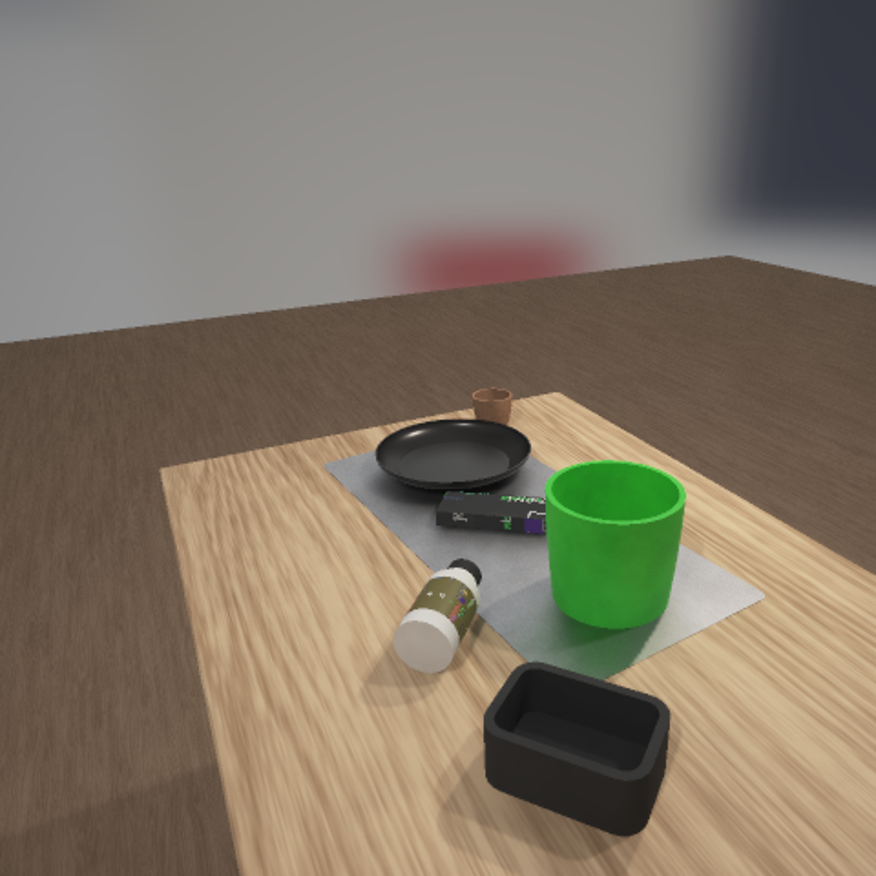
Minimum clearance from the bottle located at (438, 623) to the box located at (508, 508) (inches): 4.5
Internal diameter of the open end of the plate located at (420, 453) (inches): 7.0
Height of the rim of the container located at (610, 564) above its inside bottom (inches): 3.8
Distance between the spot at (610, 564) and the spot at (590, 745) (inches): 5.4
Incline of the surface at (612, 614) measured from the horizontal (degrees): 84
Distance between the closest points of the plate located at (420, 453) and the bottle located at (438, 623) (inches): 6.6
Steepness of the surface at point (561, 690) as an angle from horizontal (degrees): 90
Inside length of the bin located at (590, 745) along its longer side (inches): 3.6
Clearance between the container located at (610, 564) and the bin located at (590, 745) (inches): 4.0
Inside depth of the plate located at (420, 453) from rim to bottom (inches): 0.8
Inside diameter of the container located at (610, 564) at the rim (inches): 4.1
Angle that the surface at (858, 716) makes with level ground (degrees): 0
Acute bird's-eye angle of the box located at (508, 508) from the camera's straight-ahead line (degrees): 74
